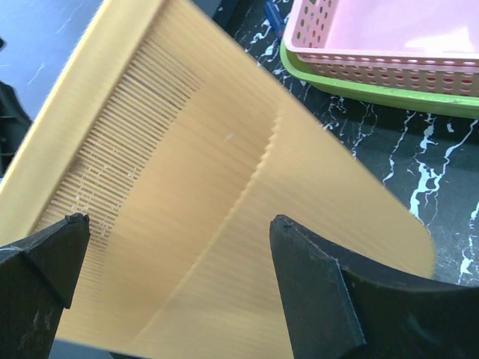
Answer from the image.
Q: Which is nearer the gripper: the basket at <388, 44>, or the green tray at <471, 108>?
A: The green tray.
